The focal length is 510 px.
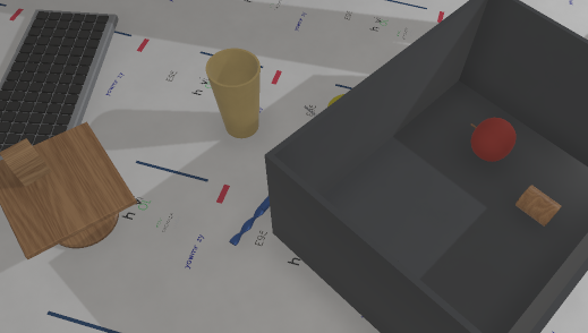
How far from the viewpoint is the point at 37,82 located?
2.608ft

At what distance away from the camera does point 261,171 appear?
0.717 m

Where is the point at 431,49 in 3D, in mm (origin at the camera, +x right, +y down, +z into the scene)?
(173, -147, 649)

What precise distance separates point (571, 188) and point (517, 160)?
83 mm

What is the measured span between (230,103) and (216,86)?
0.031 m

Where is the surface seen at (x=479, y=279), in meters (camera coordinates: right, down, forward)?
(0.231, 0.140, 0.616)

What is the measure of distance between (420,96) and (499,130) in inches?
4.72

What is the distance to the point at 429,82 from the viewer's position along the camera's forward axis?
71.9 cm

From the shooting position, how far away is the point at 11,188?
608 mm

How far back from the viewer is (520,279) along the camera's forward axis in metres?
0.615

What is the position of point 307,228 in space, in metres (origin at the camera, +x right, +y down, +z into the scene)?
(0.015, 0.067, 0.556)

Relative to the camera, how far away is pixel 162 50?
0.854m

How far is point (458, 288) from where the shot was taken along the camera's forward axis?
0.610 metres

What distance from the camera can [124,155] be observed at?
2.411 feet

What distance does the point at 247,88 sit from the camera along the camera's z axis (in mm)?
662
